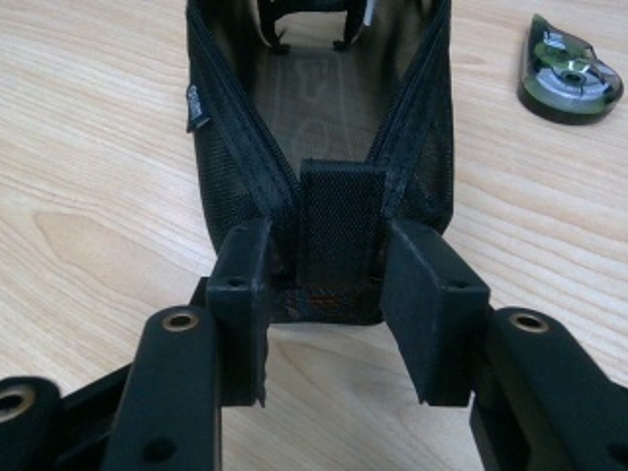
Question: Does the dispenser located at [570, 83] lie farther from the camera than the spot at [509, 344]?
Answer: yes

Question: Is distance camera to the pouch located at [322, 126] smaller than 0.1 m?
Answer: no

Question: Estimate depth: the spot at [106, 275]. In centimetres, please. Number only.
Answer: 16.9

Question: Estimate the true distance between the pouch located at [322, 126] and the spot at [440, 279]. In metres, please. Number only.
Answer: 0.161

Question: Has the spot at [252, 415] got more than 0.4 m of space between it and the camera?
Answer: no

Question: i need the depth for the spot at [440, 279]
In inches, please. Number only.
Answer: 3.0

